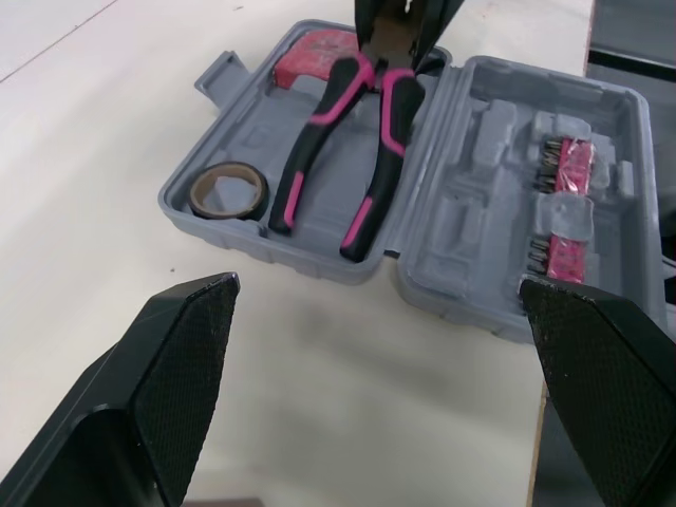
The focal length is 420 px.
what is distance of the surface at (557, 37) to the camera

34.2cm

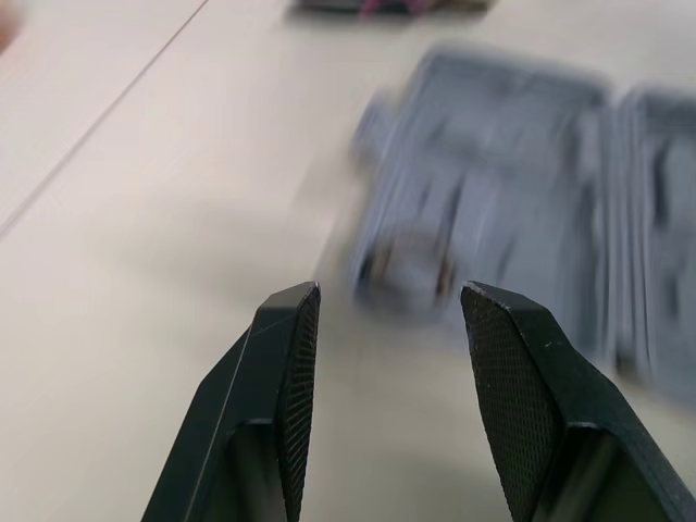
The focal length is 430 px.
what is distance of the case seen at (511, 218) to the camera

21.8cm

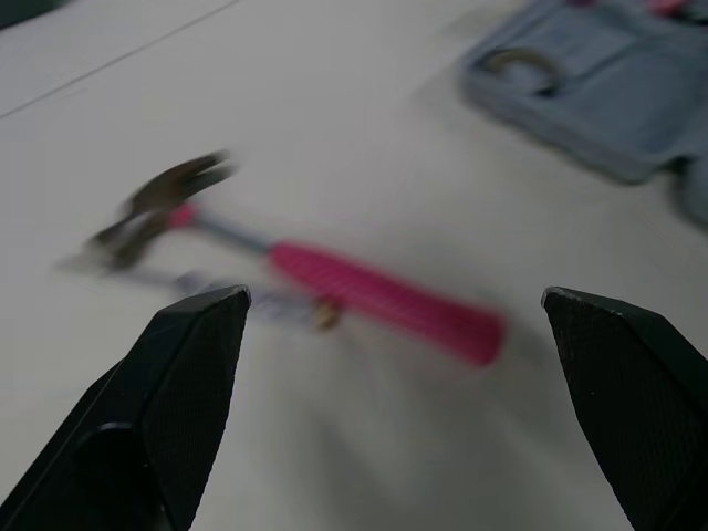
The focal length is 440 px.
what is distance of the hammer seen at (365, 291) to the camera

17.5cm

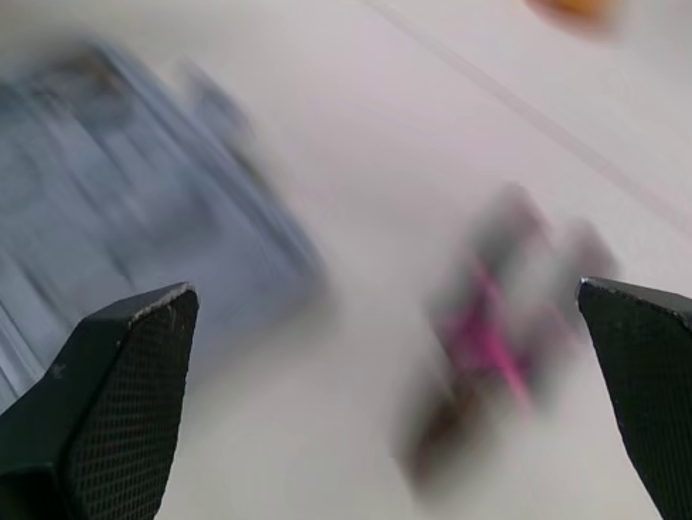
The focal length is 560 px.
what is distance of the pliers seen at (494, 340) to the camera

23.5cm

